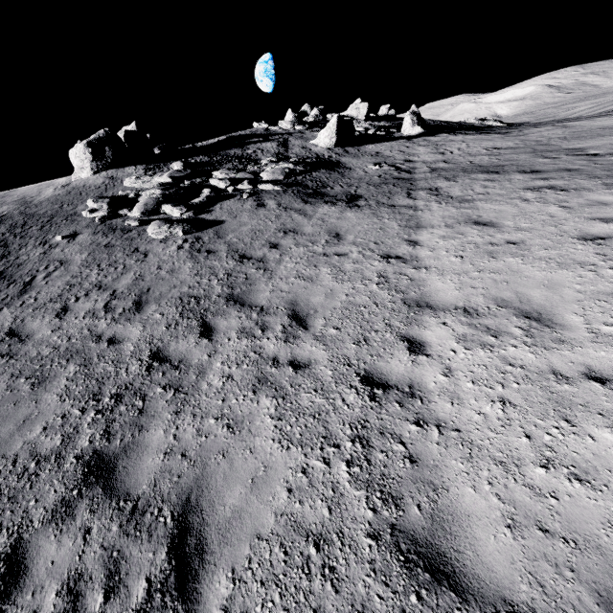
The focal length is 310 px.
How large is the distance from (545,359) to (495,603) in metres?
3.03

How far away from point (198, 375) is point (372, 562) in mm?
3812

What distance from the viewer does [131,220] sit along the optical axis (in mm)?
12148

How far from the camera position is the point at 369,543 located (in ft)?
10.00

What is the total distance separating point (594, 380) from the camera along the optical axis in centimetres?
386

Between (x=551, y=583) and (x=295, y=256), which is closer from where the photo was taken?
(x=551, y=583)

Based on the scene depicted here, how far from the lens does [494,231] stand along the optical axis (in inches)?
306

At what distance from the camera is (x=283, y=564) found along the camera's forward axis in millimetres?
3023

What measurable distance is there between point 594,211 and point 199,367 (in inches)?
384

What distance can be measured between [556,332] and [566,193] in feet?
21.6

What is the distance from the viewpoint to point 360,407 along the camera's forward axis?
4.38 metres

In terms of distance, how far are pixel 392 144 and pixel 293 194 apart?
13129 millimetres

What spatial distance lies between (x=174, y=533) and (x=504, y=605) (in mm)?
3230

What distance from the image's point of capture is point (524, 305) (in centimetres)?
527

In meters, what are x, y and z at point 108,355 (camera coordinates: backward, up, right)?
(-6.18, -1.00, -3.99)

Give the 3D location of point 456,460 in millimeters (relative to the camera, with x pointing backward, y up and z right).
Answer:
(-3547, -1779, 1735)

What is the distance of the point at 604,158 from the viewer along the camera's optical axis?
10984mm

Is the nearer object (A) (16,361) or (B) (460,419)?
(B) (460,419)

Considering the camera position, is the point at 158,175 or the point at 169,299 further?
the point at 158,175

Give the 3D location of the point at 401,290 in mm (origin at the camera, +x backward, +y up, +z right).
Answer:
(-6566, 339, 2042)

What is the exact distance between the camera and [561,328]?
4660 mm

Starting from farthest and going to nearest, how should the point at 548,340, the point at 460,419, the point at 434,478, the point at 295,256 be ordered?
the point at 295,256
the point at 548,340
the point at 460,419
the point at 434,478

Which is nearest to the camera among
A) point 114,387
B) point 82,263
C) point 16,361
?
point 114,387
